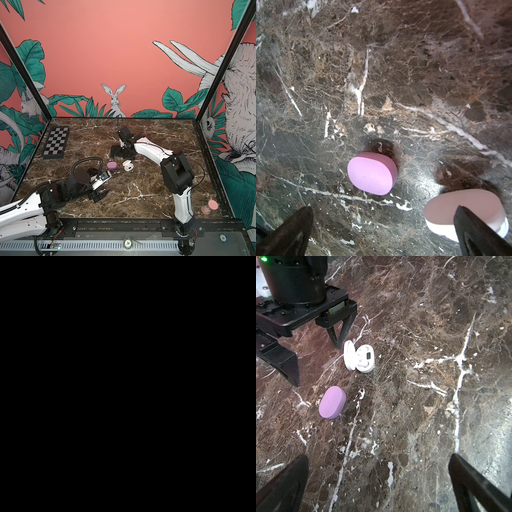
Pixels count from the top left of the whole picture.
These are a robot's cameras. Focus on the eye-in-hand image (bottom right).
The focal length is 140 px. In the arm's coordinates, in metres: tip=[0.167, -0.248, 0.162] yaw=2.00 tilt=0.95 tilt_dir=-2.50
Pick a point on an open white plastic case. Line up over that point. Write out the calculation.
Open white plastic case: pixel (362, 359)
Spot straight below the gripper: (402, 457)
Offset right in the image ≈ -0.064 m
Offset up in the image ≈ 0.169 m
Image right, in the arm's axes = (cos(yaw), sin(yaw)) = (cos(2.00), sin(2.00)) = (-0.416, 0.909)
Image up, in the arm's axes = (-sin(yaw), cos(yaw)) = (-0.909, -0.416)
Move = offset right · image right + offset up · image up = -0.064 · (-0.416, 0.909) + 0.169 · (-0.909, -0.416) = (-0.127, -0.128) m
New position = tip + move = (0.167, -0.248) + (-0.127, -0.128) = (0.040, -0.376) m
Length of the move = √((-0.127)² + (-0.128)²) = 0.180 m
Already lined up (within 0.02 m)? 0.180 ≥ 0.02, so no
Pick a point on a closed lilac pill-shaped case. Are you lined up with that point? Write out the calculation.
Closed lilac pill-shaped case: pixel (332, 402)
Spot straight below the gripper: (402, 457)
Offset right in the image ≈ -0.120 m
Offset up in the image ≈ 0.088 m
Image right, in the arm's axes = (cos(yaw), sin(yaw)) = (cos(2.00), sin(2.00)) = (-0.416, 0.909)
Image up, in the arm's axes = (-sin(yaw), cos(yaw)) = (-0.909, -0.416)
Move = offset right · image right + offset up · image up = -0.120 · (-0.416, 0.909) + 0.088 · (-0.909, -0.416) = (-0.030, -0.146) m
New position = tip + move = (0.167, -0.248) + (-0.030, -0.146) = (0.137, -0.394) m
Length of the move = √((-0.030)² + (-0.146)²) = 0.149 m
Lined up (within 0.02 m)? 0.149 ≥ 0.02, so no
